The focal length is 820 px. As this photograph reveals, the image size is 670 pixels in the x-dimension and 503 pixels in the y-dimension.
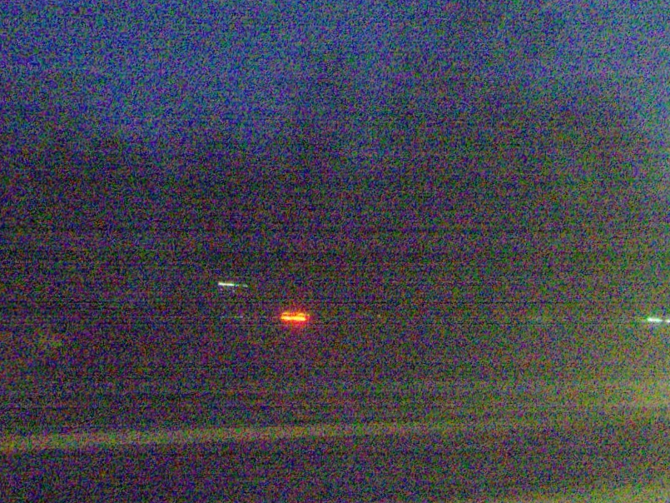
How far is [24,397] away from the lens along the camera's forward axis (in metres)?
20.0

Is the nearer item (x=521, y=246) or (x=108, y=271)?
(x=108, y=271)

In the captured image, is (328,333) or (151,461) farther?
(328,333)

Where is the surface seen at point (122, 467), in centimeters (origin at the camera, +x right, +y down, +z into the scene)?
(-117, 115, 457)

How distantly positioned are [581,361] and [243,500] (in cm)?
3063

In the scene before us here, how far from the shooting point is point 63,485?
4.41m

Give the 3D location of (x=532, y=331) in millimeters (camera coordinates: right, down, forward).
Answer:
(9735, 3718, 39530)

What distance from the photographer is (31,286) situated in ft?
101

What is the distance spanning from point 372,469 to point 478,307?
34195mm

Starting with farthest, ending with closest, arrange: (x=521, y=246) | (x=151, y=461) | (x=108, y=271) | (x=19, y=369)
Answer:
(x=521, y=246) → (x=108, y=271) → (x=19, y=369) → (x=151, y=461)

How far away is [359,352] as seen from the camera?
30.3 metres

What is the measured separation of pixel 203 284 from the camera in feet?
109

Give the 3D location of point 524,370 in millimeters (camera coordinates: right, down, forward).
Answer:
(7511, 4470, 31552)

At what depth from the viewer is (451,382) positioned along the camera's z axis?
81.5ft

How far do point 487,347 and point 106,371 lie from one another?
59.6ft

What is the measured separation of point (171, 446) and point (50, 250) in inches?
1082

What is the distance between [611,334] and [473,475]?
140 feet

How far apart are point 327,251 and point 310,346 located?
1248cm

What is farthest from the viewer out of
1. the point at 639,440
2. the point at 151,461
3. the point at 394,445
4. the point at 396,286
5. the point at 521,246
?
the point at 396,286

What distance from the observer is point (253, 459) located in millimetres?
4887

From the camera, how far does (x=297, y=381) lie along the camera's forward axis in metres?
22.8

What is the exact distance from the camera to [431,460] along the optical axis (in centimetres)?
539

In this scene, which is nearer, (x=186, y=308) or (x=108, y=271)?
(x=108, y=271)
